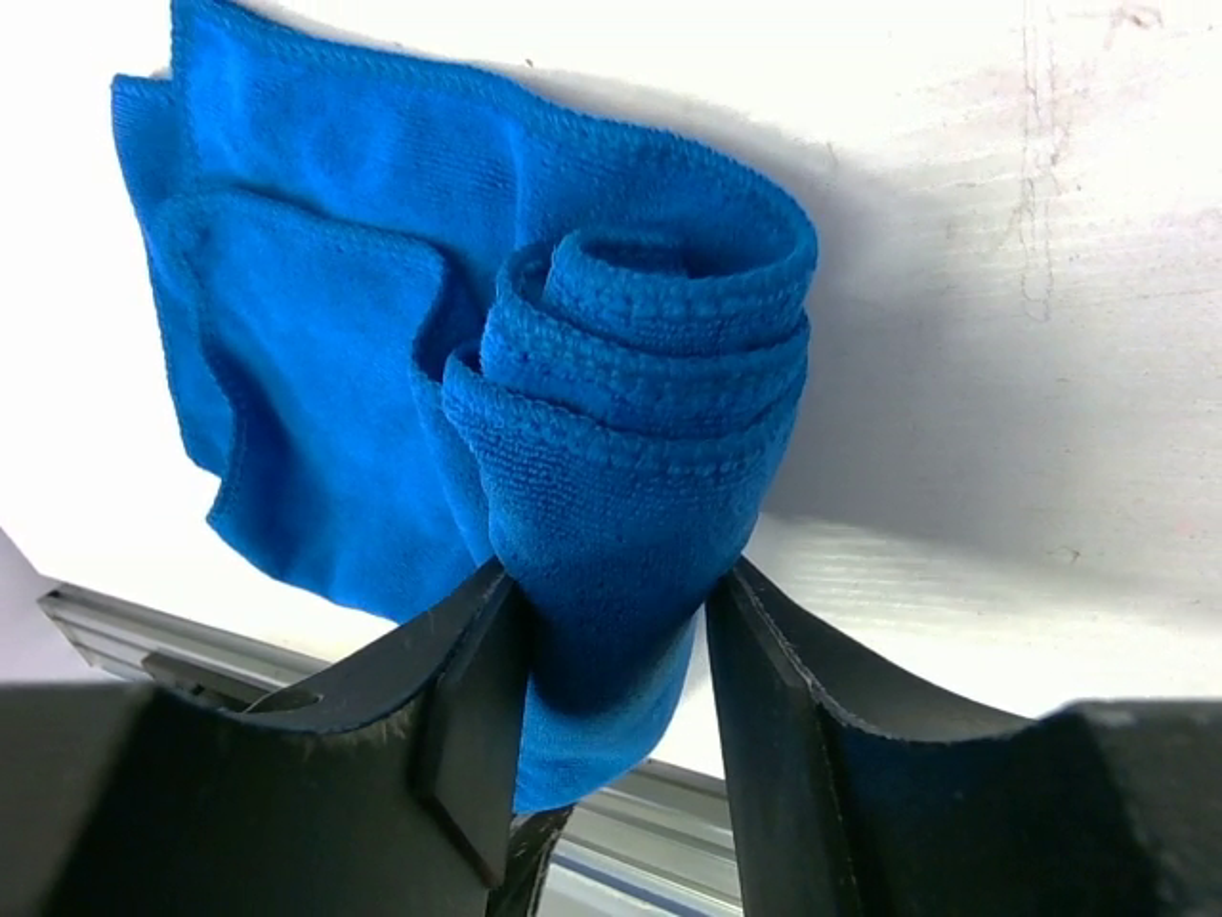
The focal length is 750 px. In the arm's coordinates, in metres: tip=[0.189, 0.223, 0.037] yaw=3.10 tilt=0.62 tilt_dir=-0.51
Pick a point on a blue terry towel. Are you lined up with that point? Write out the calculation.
Blue terry towel: pixel (401, 316)
Going straight down, the gripper lands at: (619, 560)
Gap right in the picture ≈ -0.065 m
Gap up in the picture ≈ 0.032 m
Picture right, in the arm's axes = (cos(yaw), sin(yaw)) = (cos(3.10), sin(3.10)) = (-0.999, 0.042)
Picture up, in the arm's axes = (-sin(yaw), cos(yaw)) = (-0.042, -0.999)
Move = gap right · picture right + gap up · picture up = -0.065 · (-0.999, 0.042) + 0.032 · (-0.042, -0.999) = (0.064, -0.035) m
Target = tip + move = (0.189, 0.223) + (0.064, -0.035) = (0.253, 0.188) m
Distance to move = √(0.064² + (-0.035)²) = 0.073 m
Lined up (within 0.02 m)? 0.073 ≥ 0.02, so no
